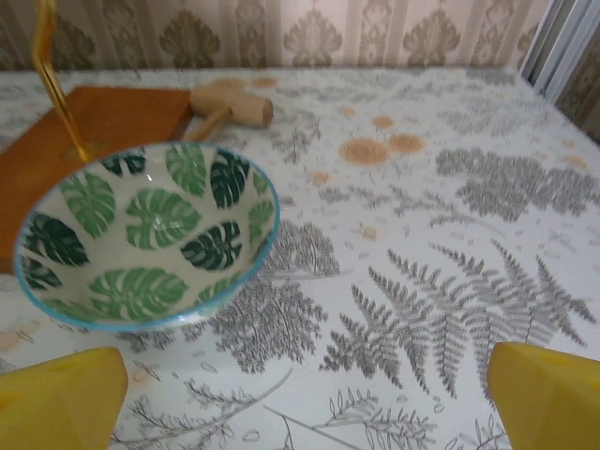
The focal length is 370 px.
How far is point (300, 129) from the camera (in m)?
0.336
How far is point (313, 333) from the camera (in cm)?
19.6
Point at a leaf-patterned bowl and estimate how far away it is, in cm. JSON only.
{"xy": [151, 236], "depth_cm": 22.5}
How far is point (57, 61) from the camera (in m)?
0.419
